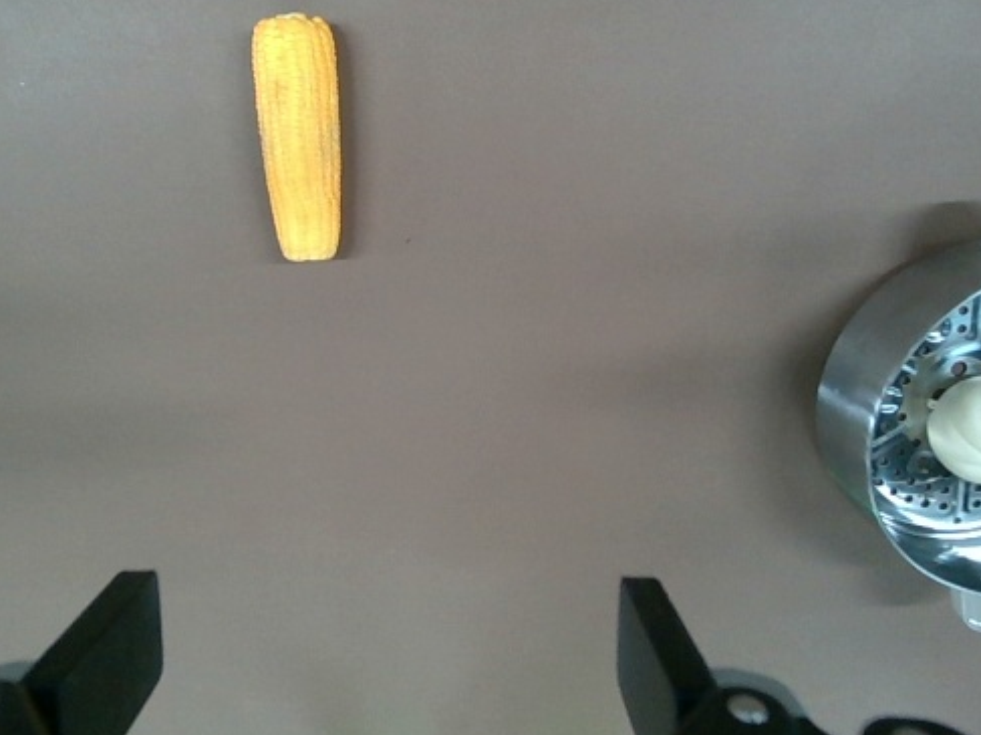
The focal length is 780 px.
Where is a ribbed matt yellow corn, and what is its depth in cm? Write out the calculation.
Location: (293, 47)
Edges: (290, 14), (308, 259)
Size in pixels = sqrt((308 - 290)**2 + (259 - 14)**2) = 246 px
Real size ~ 15.2 cm
Distance = focal length * real size / size in pixels = 780 * 15.2 / 246 = 48.2 cm
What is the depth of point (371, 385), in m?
0.576
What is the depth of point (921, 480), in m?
0.591
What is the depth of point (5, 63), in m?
0.515
